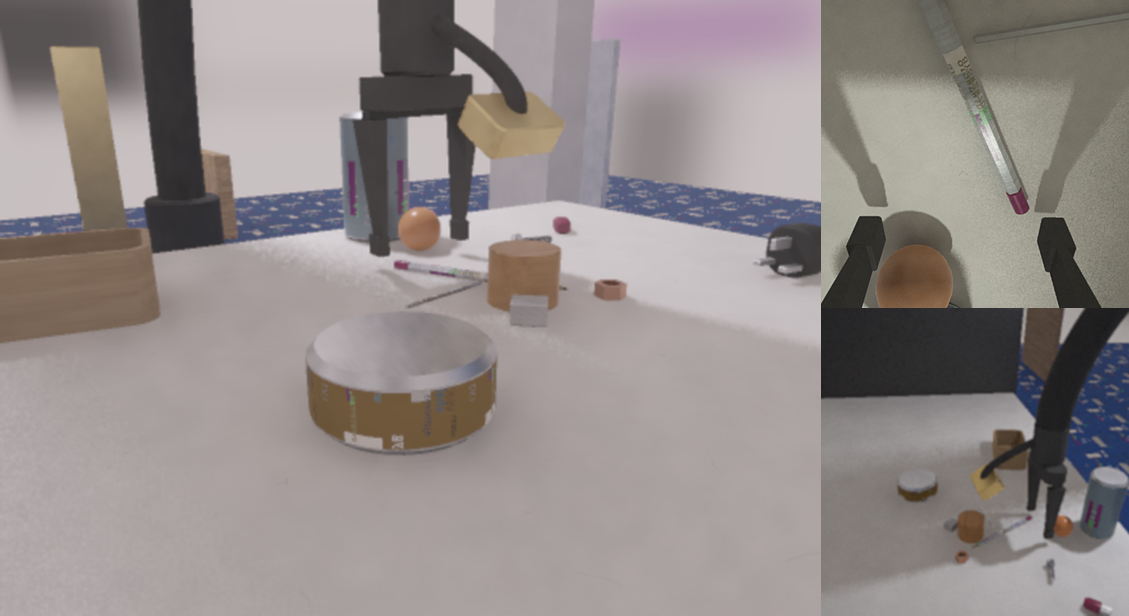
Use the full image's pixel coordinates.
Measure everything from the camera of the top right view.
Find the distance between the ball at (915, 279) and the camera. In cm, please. 12.8 cm.
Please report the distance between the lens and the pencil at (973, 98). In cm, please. 10.4 cm.
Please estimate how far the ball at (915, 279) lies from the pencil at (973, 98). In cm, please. 8.7 cm.
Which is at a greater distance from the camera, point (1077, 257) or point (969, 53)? Point (1077, 257).
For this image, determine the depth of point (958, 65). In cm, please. 9.7 cm.
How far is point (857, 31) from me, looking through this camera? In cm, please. 9.8 cm.
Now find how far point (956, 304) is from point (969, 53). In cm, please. 16.8 cm.
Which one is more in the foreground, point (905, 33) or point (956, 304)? Point (905, 33).
